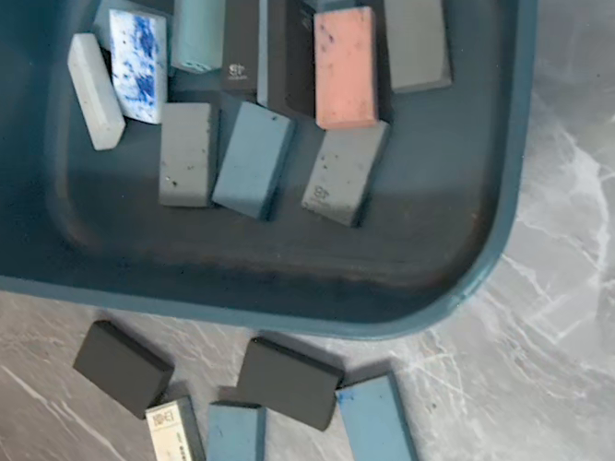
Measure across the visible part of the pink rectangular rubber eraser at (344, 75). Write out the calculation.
True span ≈ 4.5 cm
Edge pixels: (342, 10), (347, 128)
Span in the image = √((347 - 342)² + (128 - 10)²) = 118 px
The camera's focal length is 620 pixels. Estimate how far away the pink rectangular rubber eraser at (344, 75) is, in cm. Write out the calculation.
Depth = focal length × true span / span in the image = 620 × 4.5 / 118 = 23.6 cm
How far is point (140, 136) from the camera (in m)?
0.299
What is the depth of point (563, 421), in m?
0.253
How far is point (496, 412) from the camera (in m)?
0.260
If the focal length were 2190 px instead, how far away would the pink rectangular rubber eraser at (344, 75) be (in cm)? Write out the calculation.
Depth = focal length × true span / span in the image = 2190 × 4.5 / 118 = 83.5 cm
